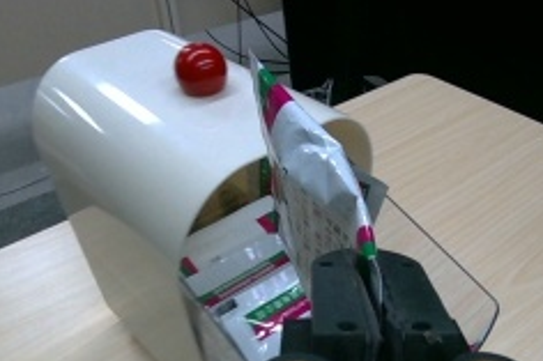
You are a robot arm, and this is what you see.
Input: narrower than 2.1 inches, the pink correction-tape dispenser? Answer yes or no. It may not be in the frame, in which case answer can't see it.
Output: can't see it
